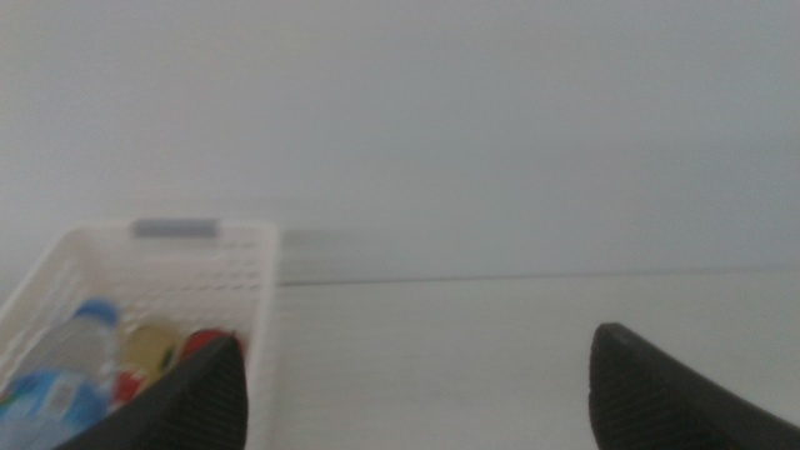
The depth of the bottle at <59, 391> is 376 mm.
In this image, the bottle at <59, 391> sits on the gripper's left.
In the gripper frame, the vertical correction needed to align with the bottle at <59, 391> is 165 mm down.
